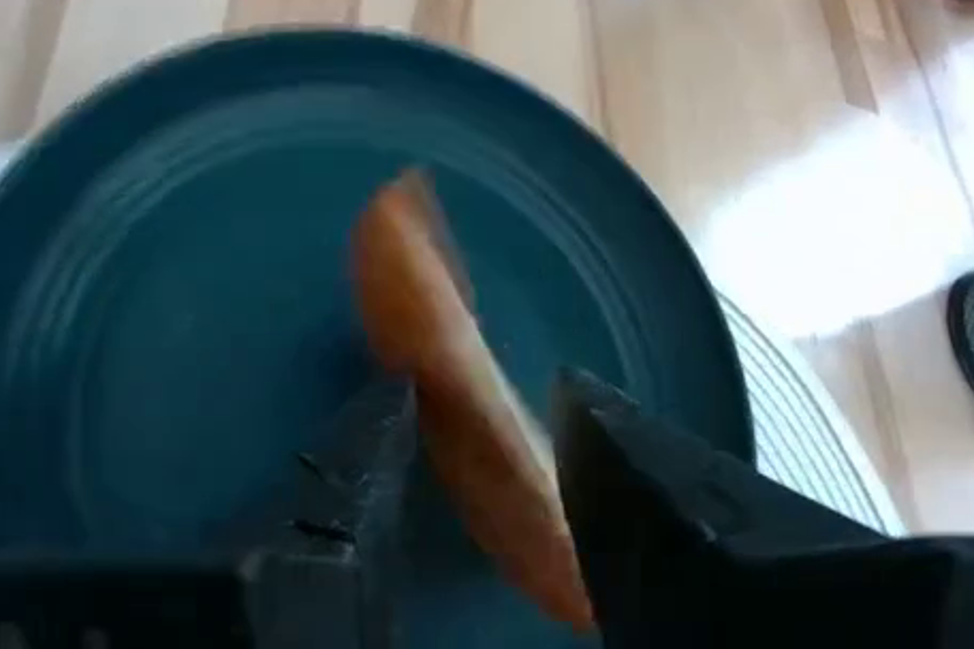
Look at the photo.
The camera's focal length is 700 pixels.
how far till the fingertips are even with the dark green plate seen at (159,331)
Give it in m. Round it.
0.05 m
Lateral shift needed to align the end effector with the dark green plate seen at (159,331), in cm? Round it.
left 8 cm
